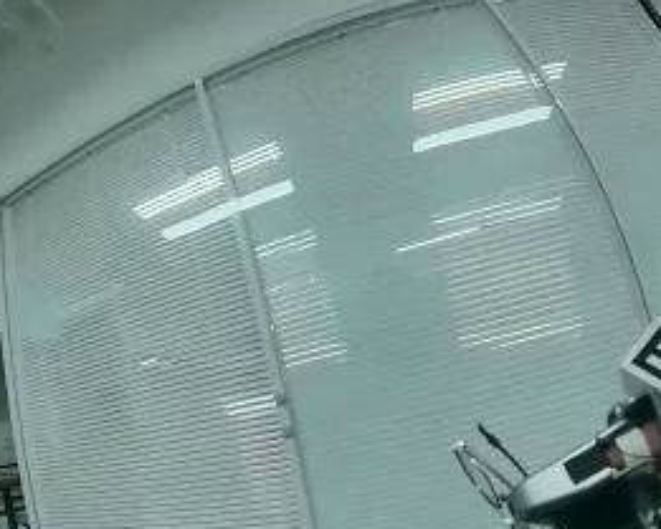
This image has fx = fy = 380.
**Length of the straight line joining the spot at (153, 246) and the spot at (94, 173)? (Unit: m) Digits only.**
0.5

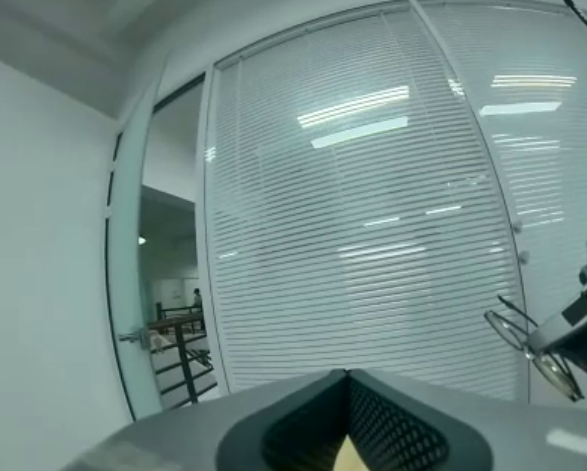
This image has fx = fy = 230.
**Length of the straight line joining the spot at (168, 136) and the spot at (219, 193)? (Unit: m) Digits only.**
1.1

